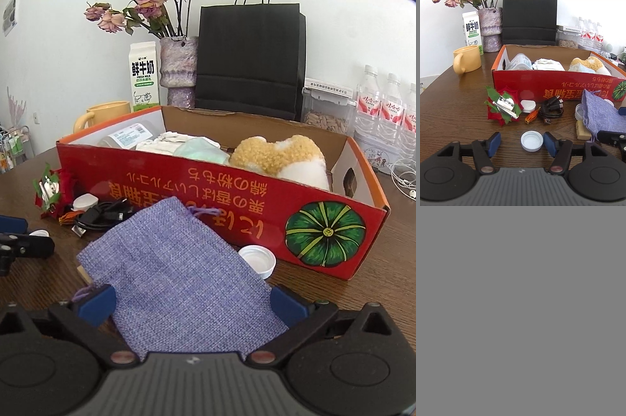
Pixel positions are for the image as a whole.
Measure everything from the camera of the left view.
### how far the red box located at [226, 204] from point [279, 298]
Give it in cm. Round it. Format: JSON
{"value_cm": 8}

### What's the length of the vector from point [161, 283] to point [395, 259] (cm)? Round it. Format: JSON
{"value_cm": 23}

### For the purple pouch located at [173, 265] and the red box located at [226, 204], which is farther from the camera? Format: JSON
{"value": "red box"}

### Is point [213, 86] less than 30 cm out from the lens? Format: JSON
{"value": false}

